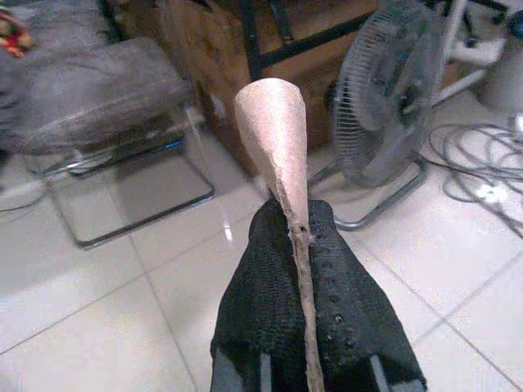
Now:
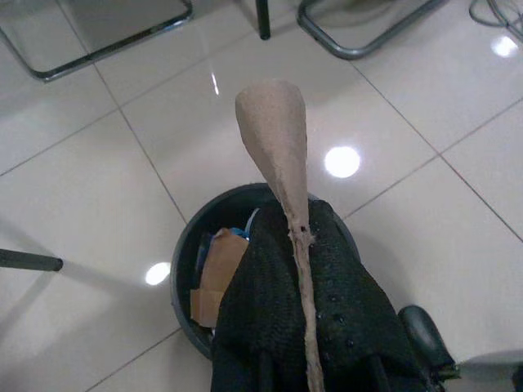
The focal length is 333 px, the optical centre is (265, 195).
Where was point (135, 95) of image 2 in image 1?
[161, 262]
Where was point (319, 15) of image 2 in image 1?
[319, 193]
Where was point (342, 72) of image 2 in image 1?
hidden
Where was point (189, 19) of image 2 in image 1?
[212, 197]
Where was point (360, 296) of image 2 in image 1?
on the gripper
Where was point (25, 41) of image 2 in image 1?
[76, 215]
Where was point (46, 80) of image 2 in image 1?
[86, 248]
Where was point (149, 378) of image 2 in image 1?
out of view
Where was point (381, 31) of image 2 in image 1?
[373, 206]
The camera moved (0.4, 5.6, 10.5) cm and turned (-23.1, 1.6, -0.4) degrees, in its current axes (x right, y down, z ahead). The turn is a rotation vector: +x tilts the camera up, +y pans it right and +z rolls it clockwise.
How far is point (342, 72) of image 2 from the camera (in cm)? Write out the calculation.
Match in image 1: hidden, so can't triangulate
Estimated depth ≈ 81.2 cm
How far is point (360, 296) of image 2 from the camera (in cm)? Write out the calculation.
Match in image 1: it moves with the camera, so can't triangulate
Estimated depth ≈ 6.0 cm
